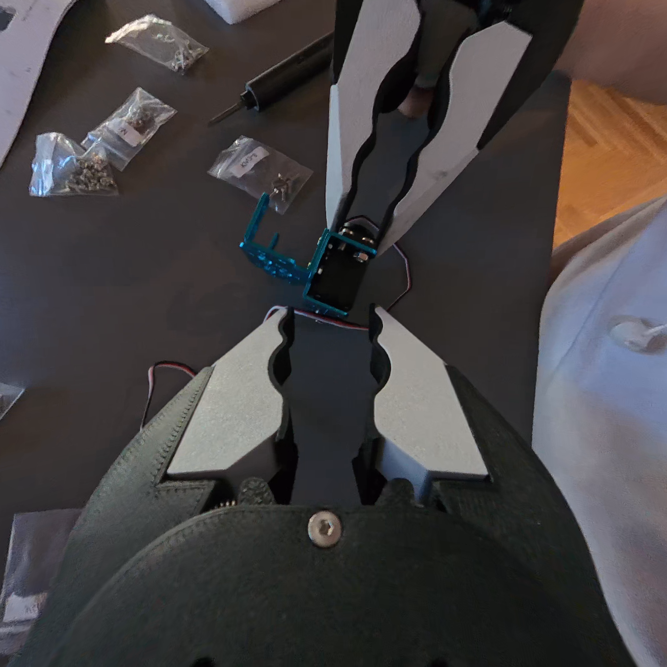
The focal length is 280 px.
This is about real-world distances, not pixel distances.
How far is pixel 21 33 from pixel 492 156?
36.4 cm

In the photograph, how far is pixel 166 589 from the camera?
0.142 feet

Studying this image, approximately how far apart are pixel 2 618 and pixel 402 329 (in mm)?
245

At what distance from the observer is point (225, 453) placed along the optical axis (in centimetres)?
6.7

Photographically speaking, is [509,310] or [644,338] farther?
[509,310]

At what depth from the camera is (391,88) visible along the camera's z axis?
5.26 inches

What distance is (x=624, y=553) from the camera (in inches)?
4.24

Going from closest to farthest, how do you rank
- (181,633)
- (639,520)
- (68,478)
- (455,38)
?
(181,633), (639,520), (455,38), (68,478)

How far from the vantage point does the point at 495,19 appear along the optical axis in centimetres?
11.5

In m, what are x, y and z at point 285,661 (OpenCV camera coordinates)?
(-0.006, 0.044, 0.037)

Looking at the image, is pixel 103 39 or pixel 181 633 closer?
pixel 181 633

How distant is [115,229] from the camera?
19.0 centimetres

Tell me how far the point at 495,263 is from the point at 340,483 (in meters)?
0.173

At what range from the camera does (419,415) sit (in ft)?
0.250

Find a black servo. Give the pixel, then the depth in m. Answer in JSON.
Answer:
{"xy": [335, 278], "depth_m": 0.133}

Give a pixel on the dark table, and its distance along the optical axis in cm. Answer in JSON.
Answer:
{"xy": [144, 289], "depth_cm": 18.2}

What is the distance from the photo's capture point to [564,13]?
0.107m

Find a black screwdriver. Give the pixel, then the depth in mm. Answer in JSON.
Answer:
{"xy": [285, 79], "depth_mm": 205}

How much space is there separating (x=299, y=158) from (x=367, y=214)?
6.6cm

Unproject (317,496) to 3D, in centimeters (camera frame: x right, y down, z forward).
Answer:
(-0.9, 9.2, 15.9)

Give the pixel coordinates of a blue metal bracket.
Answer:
[274, 266]
